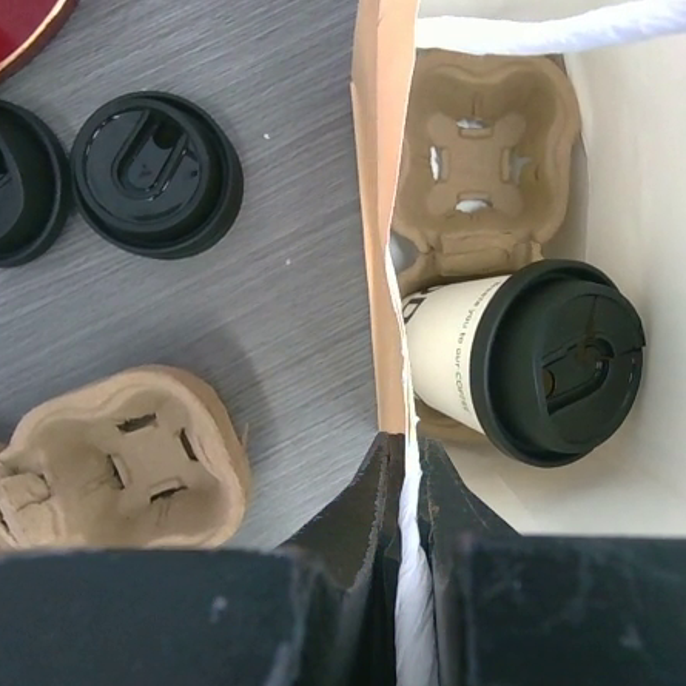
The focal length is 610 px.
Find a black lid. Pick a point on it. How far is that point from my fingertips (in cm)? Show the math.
Where the fingertips would meet: pixel (408, 444), depth ~ 14.9 cm
Black lid: pixel (154, 167), depth ~ 32.0 cm
Forward = object depth - fingertip depth = 32.0 - 14.9 = 17.1 cm
Right of the fingertips ~ -13.9 cm
Down from the fingertips ~ -12.6 cm
Straight-line distance = sqrt(forward**2 + right**2 + down**2) = sqrt(17.1**2 + (-13.9)**2 + (-12.6)**2) = 25.4 cm
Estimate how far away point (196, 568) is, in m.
0.033
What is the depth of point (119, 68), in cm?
33.8
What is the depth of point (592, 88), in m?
0.261
